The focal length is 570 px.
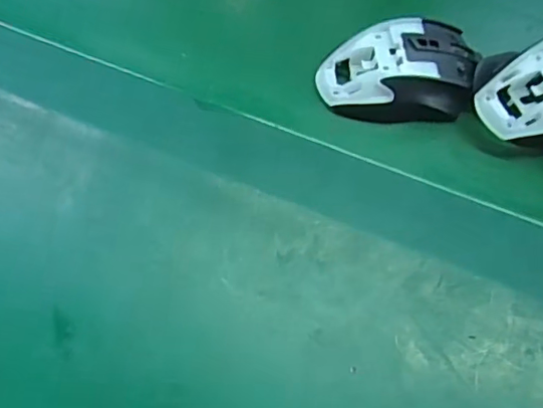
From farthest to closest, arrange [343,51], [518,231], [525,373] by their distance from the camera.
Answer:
1. [343,51]
2. [518,231]
3. [525,373]

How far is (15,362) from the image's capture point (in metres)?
0.330

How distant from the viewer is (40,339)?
1.104ft

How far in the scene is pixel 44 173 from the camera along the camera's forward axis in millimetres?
382

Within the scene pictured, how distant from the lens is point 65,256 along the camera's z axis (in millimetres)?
358

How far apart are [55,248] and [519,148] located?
31.3 cm

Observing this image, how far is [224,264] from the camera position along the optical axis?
1.154 ft

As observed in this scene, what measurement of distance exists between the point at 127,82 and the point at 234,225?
0.465 feet

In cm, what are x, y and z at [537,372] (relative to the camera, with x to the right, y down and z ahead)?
(14.9, 9.4, 32.1)

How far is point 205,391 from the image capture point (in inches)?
12.71

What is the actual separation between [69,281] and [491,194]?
0.919ft

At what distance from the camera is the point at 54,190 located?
0.376 m

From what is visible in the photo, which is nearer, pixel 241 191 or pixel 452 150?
pixel 241 191

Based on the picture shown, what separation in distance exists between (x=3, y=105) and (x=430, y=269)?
310mm

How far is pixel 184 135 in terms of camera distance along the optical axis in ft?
1.278

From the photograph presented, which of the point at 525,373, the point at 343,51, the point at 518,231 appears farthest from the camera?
the point at 343,51

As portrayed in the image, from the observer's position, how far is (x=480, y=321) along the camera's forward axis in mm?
334

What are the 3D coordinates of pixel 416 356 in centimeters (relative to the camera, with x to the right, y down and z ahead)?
(8.3, 8.8, 32.9)

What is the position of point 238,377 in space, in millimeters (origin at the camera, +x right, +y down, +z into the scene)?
(-19, 98, 325)

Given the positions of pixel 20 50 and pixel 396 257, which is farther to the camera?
pixel 20 50
